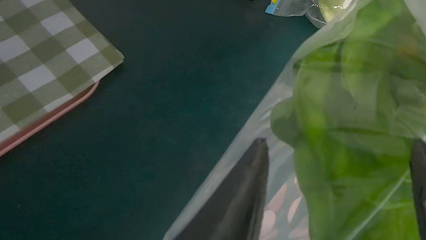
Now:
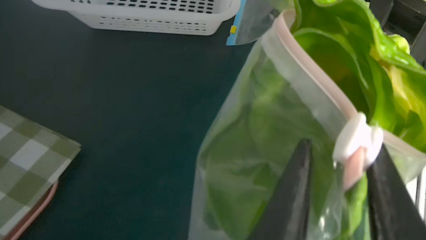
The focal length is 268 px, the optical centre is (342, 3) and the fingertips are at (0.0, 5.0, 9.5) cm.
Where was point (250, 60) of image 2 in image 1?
out of view
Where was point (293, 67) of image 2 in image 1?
[423, 5]
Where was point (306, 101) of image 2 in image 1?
out of view
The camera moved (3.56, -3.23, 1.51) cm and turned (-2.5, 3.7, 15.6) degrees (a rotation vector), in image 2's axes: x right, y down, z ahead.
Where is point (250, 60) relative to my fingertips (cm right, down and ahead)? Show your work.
Match in image 1: out of view, so can't triangulate
Depth: about 11.0 cm
Right of the camera = (x - centre x) * depth / focal length = (250 - 342) * 11.0 / 268 = -3.8 cm
Down from the camera = (y - centre y) * depth / focal length = (60 - 3) * 11.0 / 268 = 2.3 cm
Offset = (right, down, depth) - fingertips = (-3.8, 2.3, 11.0) - (0.0, 5.0, 9.5) = (-3.8, -2.7, 1.5) cm
Between the fingers? no
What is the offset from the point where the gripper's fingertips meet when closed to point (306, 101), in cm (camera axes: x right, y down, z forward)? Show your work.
Match in image 1: out of view, so can't triangulate
Depth: about 9.1 cm
Right of the camera: about -1.2 cm
Down from the camera: about 3.1 cm
Offset = (right, down, depth) - fingertips = (-1.2, 3.1, 9.1) - (0.0, 5.0, 9.5) = (-1.2, -1.9, -0.4) cm
Between the fingers? no
